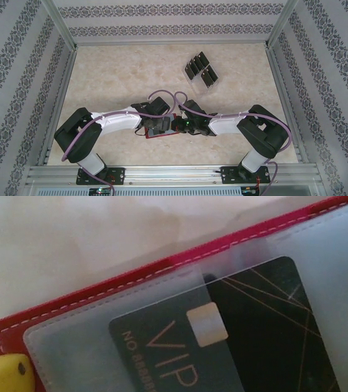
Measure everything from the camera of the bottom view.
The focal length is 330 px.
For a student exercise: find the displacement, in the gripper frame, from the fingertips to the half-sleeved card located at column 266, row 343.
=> 0.8 in to the right, 0.4 in up, 0.1 in forward
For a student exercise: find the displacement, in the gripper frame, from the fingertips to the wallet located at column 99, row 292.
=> 1.1 in to the left, 0.8 in up, 0.5 in forward
